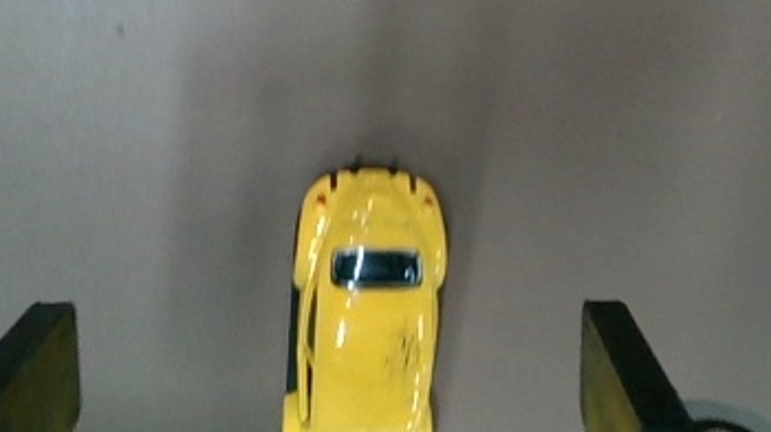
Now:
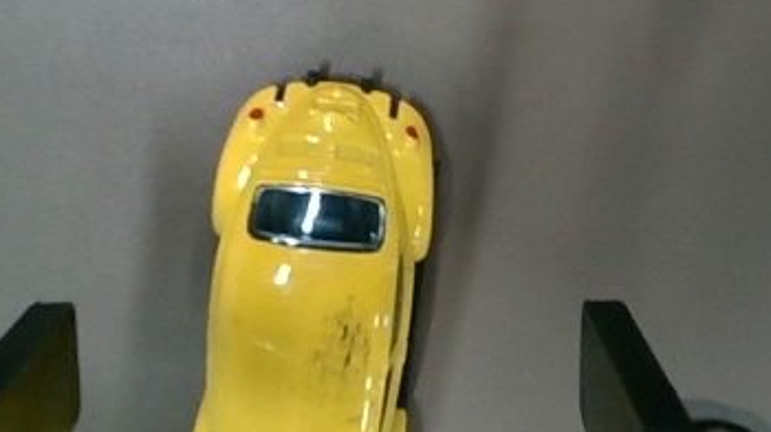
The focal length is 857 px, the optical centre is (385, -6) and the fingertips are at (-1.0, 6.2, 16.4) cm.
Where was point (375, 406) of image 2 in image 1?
[421, 392]
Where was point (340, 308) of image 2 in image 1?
[399, 327]
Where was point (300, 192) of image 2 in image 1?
[361, 252]
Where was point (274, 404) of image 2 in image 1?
[356, 397]
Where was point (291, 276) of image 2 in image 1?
[362, 310]
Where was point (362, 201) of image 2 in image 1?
[403, 253]
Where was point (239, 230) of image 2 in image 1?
[324, 282]
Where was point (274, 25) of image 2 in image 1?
[318, 133]
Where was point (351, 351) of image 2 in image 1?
[408, 355]
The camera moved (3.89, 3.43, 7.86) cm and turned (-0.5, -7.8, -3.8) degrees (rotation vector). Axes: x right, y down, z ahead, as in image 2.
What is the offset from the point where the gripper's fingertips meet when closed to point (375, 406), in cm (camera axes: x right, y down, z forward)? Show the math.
In image 1: (421, 392)
Lens distortion: small
Without the rotation = (421, 392) rotated by (0.5, 7.8, 3.8) degrees = (512, 393)
Disparity in x = 512 − 375 = 137 px
Pixels from centre = 512 − 385 = 127 px
Depth = (focal length × move right − pixels from centre × move ahead) / disparity = (857 × 3.89 − 127 × 7.86) / 137 = (3333.73 − 998.22) / 137 = 2335.51 / 137 = 17.0 cm
Right of the camera = (x − centre x) × depth / focal length = (375 − 385) × 17.0 / 857 = -0.2 cm
Down from the camera = (y − centre y) × depth / focal length = (406 − (-6)) × 17.0 / 857 = 8.2 cm
Offset = (right, down, depth) − fingertips = (-0.2, 8.2, 17.0) − (-1.0, 6.2, 16.4) = (0.8, 2.0, 0.6) cm
Between the fingers? no
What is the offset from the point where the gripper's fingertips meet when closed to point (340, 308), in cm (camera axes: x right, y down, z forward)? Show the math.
In image 1: (399, 327)
Lens distortion: small
Without the rotation = (399, 327) rotated by (0.5, 7.8, 3.8) degrees = (494, 326)
Disparity in x = 494 − 340 = 154 px
Pixels from centre = 494 − 385 = 109 px
Depth = (focal length × move right − pixels from centre × move ahead) / disparity = (857 × 3.89 − 109 × 7.86) / 154 = (3333.73 − 856.74) / 154 = 2476.99 / 154 = 16.1 cm
Right of the camera = (x − centre x) × depth / focal length = (340 − 385) × 16.1 / 857 = -0.8 cm
Down from the camera = (y − centre y) × depth / focal length = (308 − (-6)) × 16.1 / 857 = 5.9 cm
Offset = (right, down, depth) − fingertips = (-0.8, 5.9, 16.1) − (-1.0, 6.2, 16.4) = (0.2, -0.3, -0.3) cm
Between the fingers? yes
